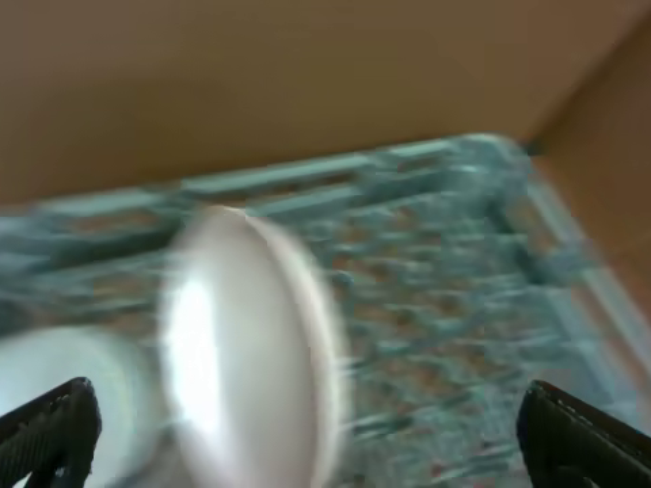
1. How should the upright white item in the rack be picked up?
Grip it gently by its rim and lift it straight up out of the rack.
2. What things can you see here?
A grey-green slotted plastic rack or basket, two white rounded items that look like dishes, a brown surface, and two dark gripper fingers.
3. Depth of the surface at (105,293) from the viewer (cm)? Round it.
36 centimeters
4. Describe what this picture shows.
A blurry close-up shows a gripper's dark fingers over a grey-green slotted rack holding white rounded dish-like items, with a plain brown surface behind.
5. distance from camera to the white dish located at (257,338) (cm)? Round it.
29 centimeters
